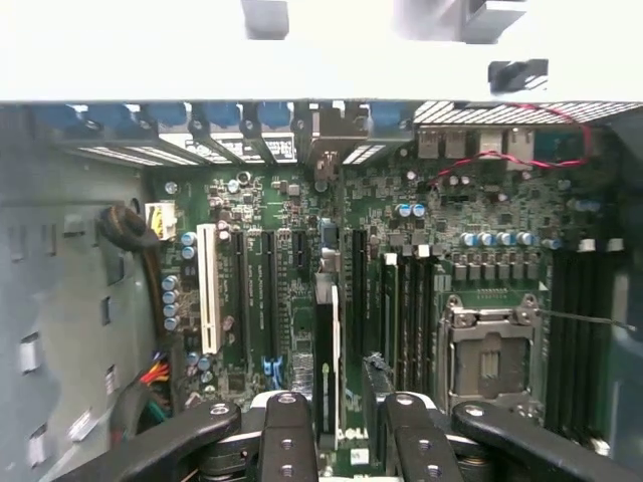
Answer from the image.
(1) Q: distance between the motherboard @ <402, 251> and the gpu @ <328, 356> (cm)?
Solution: ~9.1 centimetres.
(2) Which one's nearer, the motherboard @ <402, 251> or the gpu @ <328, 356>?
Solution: The gpu.
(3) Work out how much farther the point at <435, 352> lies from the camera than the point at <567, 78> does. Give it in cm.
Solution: ~16.2 centimetres.
